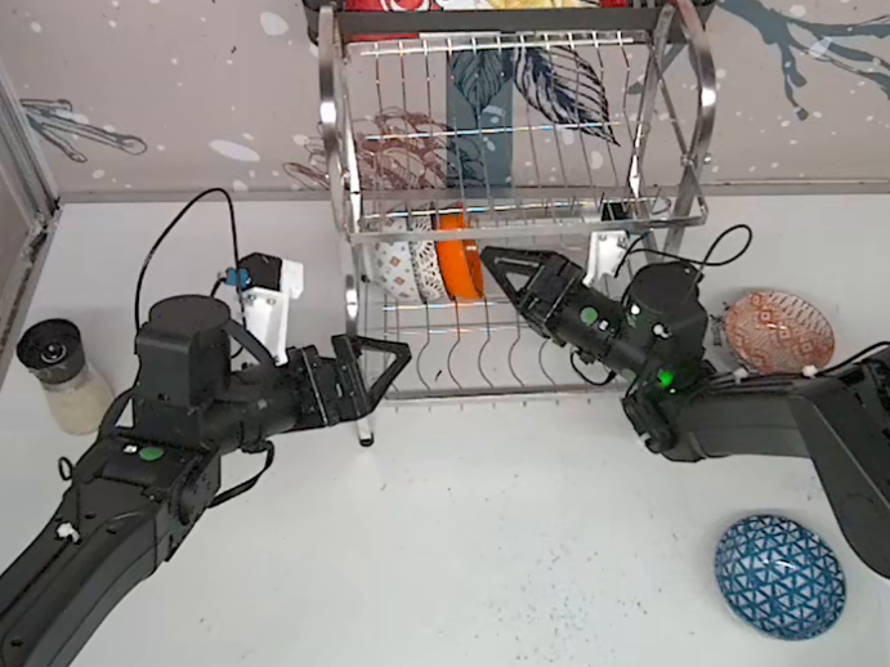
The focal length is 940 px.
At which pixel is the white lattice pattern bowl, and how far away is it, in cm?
(428, 267), 100.5 cm
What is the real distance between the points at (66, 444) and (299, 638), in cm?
34.1
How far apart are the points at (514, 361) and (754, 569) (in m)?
0.312
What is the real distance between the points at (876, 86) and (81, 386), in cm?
101.2
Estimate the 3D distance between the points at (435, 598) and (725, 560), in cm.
27.6
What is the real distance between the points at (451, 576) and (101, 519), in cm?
43.4
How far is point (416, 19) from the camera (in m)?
0.916
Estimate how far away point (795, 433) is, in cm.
61.0
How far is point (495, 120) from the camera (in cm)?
123.4
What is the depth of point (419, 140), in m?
1.240
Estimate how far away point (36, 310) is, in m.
1.153
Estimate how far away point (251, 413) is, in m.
0.709
